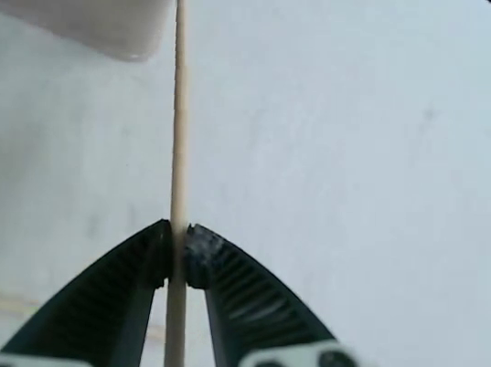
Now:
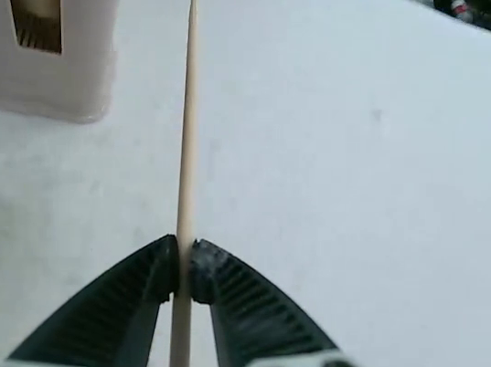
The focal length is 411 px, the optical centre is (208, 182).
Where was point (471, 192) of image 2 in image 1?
out of view
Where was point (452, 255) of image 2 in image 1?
[476, 301]
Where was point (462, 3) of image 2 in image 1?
out of view
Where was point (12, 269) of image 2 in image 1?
[39, 227]
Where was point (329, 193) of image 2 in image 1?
[369, 213]
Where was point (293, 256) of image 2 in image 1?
[321, 272]
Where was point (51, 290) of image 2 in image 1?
[74, 257]
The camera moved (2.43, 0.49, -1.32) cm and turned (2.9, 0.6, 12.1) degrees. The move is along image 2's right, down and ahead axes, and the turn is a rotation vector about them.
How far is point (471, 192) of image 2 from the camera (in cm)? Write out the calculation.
Match in image 1: out of view, so can't triangulate
Estimated depth ~ 34.7 cm
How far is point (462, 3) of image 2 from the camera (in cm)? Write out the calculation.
Match in image 1: out of view, so can't triangulate
Estimated depth ~ 181.7 cm
